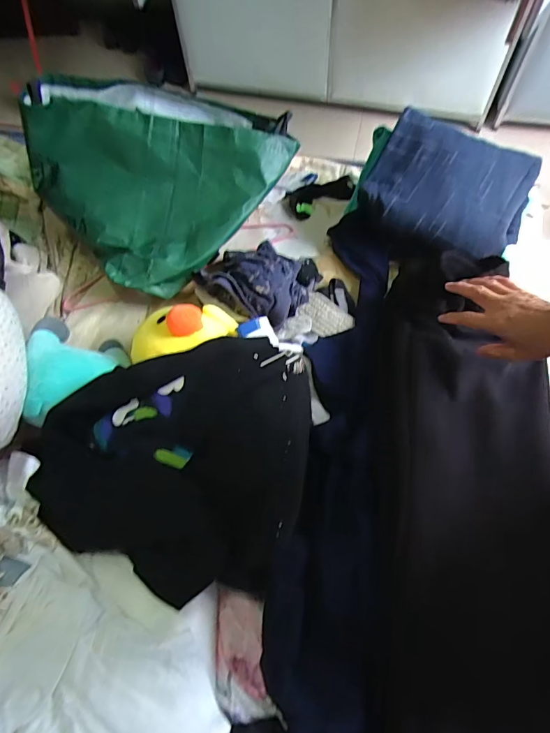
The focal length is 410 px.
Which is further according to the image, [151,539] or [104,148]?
[104,148]

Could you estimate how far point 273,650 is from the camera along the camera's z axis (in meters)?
0.43

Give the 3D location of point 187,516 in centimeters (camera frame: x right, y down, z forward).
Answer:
(-10.0, 17.1, 47.4)

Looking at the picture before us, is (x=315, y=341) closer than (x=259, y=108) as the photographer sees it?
Yes

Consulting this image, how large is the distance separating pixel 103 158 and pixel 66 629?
66.6cm

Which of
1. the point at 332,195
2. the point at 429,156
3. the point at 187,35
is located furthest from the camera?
the point at 187,35

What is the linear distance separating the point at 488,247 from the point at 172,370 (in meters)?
0.51

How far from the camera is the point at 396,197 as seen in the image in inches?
25.33

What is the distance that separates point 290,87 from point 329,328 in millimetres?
1774

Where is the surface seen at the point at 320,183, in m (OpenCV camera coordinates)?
(0.091, -0.368, 0.837)

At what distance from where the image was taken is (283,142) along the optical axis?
26.70 inches

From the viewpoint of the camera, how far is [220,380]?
0.48 meters

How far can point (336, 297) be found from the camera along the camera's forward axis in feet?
2.25

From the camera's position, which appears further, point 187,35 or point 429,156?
point 187,35

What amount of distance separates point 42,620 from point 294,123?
1.88m

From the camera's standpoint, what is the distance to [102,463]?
511 mm

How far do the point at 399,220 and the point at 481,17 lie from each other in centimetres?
101.2

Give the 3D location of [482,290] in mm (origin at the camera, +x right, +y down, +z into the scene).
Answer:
(264, -96, 528)

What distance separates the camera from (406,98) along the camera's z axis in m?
1.53

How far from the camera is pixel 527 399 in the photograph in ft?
1.86

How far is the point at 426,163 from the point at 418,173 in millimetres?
20

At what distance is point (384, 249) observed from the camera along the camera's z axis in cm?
69.6

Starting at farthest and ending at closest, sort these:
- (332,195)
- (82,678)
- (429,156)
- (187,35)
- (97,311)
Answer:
(187,35), (332,195), (97,311), (429,156), (82,678)
